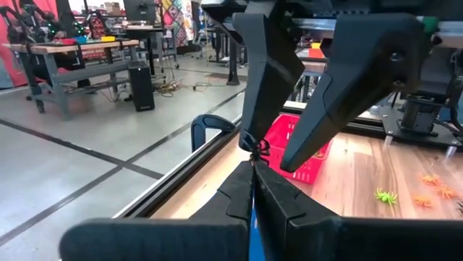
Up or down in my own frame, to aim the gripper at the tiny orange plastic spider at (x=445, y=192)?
Move the gripper down.

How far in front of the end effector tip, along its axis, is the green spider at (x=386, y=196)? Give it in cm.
19.5 centimetres in the pointing direction.

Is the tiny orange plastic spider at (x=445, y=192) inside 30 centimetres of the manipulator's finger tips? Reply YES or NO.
NO

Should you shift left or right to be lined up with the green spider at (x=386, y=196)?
I'd say right.

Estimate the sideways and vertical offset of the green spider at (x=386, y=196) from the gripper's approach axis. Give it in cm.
Shift 21.7 centimetres to the right and 15.1 centimetres down.

